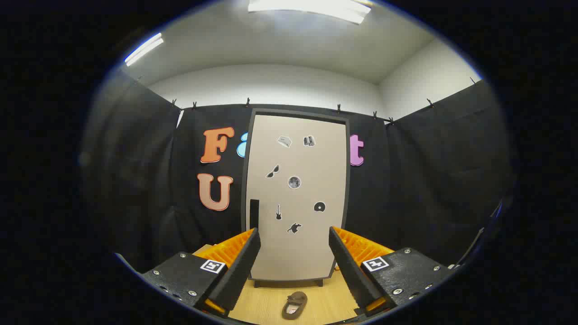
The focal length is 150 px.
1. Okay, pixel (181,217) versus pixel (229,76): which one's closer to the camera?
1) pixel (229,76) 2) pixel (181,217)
2
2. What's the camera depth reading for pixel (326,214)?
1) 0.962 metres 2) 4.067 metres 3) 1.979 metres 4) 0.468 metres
4
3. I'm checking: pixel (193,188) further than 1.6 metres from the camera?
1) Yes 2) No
2
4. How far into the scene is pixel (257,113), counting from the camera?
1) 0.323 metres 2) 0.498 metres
2
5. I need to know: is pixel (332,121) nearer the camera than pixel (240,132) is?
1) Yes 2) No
1
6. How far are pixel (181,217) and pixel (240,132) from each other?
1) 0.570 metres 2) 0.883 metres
2
